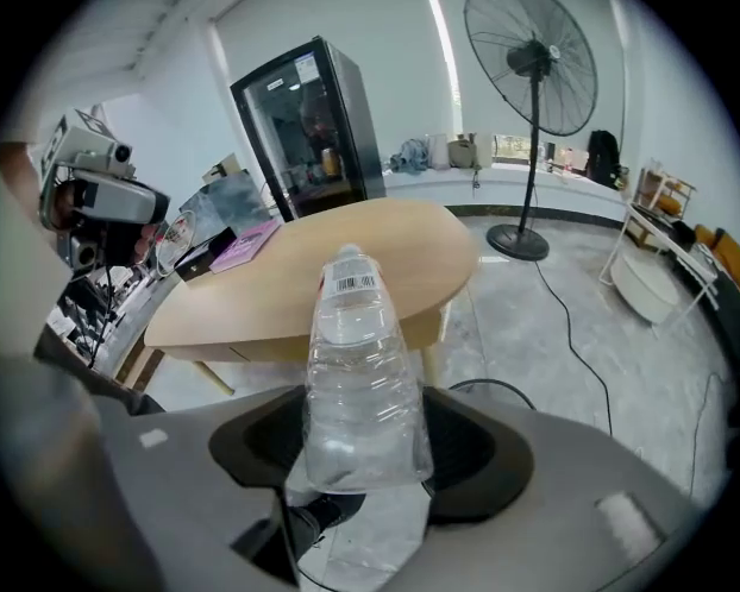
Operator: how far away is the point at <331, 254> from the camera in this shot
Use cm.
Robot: 34.0 cm or so.
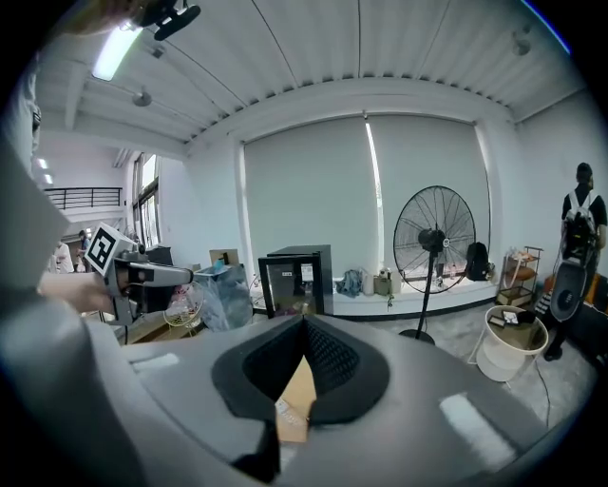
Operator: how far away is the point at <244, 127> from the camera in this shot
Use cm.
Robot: 158.2 cm or so.
